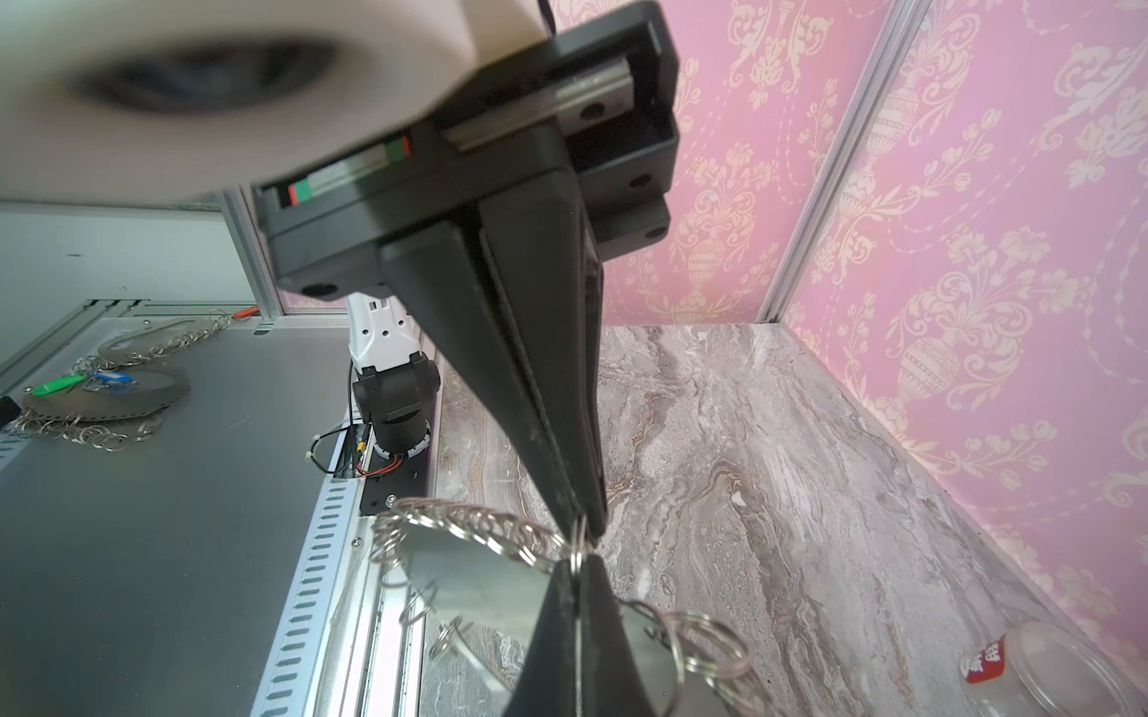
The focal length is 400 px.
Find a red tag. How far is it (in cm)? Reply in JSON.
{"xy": [982, 668], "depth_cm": 38.7}
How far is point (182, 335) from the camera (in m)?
0.640
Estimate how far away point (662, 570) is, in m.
0.454
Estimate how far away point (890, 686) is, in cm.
39.5
